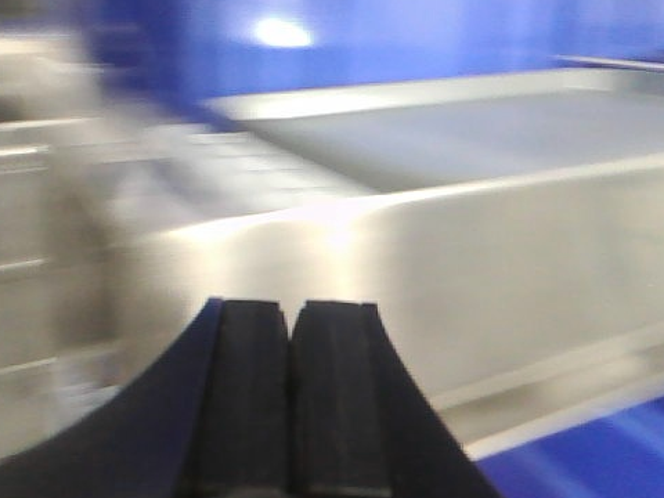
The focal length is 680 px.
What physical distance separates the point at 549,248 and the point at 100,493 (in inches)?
8.32

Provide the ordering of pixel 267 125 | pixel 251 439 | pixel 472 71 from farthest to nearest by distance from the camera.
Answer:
pixel 472 71 > pixel 267 125 > pixel 251 439

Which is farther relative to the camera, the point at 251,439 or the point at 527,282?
the point at 527,282

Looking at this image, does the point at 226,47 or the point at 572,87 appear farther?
the point at 572,87

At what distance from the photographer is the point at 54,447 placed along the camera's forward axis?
7.3 centimetres

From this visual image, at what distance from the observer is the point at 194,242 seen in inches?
7.54

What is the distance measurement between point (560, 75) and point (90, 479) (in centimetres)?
58.7

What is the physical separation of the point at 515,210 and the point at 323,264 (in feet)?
0.242

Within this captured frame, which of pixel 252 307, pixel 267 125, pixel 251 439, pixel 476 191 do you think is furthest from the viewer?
pixel 267 125

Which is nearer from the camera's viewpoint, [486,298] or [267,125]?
[486,298]

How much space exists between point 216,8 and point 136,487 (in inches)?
16.10

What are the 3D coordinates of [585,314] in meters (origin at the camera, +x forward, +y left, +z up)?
(0.270, -0.095, -0.024)

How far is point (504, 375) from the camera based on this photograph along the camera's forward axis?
10.06 inches

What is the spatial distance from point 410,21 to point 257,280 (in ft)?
1.191

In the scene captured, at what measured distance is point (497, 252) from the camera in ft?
0.786

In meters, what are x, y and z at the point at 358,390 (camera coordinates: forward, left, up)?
(0.090, -0.003, -0.018)

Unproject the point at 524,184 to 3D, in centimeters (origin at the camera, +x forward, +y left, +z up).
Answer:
(24.2, -6.6, 2.2)

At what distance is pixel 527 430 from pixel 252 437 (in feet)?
0.636

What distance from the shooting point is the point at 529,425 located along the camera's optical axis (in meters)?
0.254

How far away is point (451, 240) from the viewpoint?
0.229 m

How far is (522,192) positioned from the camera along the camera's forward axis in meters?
0.241

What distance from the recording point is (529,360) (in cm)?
25.9

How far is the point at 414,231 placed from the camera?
0.222m
